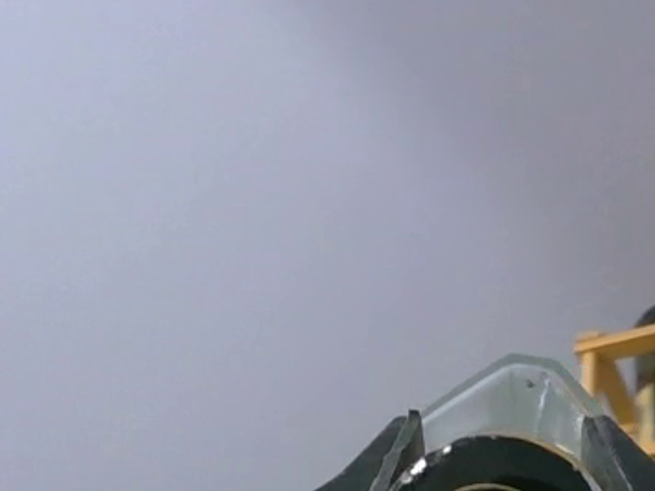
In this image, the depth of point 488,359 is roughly 31 inches.
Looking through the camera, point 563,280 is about 31 inches away.
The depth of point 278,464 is 31 inches.
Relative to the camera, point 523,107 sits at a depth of 31 inches.
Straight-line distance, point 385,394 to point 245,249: 8 inches.
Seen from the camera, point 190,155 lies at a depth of 31 inches.
